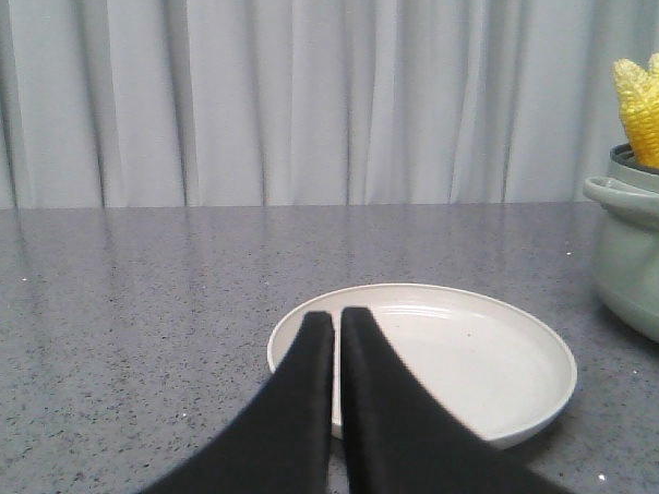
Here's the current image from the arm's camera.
If this photo were printed on thin paper and viewed from the back against a light, which side would the corn @ (658, 120) be on, left or right?
Options: right | left
left
If I add a logo on one half, which half makes it overlap the white plate @ (493, 363), left or right?
Options: right | left
right
Which edge of the photo, left or right, is the white plate @ (493, 363) farther from?
Options: right | left
left
If this photo were flipped horizontally, which side would the corn @ (658, 120) be on, right or left?
Options: right | left
left
